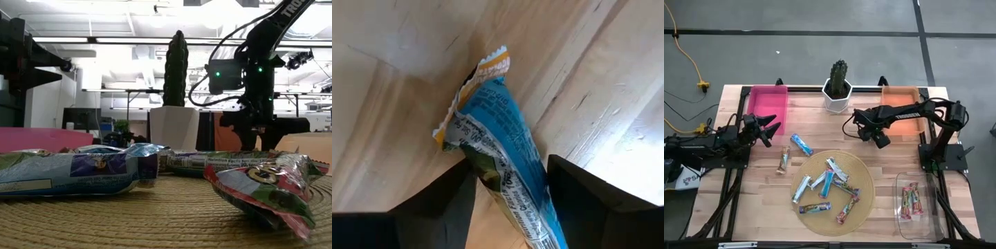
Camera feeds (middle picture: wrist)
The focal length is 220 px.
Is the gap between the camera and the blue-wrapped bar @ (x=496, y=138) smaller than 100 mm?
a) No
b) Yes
b
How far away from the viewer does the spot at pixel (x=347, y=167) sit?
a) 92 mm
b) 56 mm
a
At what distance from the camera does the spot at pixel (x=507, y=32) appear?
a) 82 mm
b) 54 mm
a
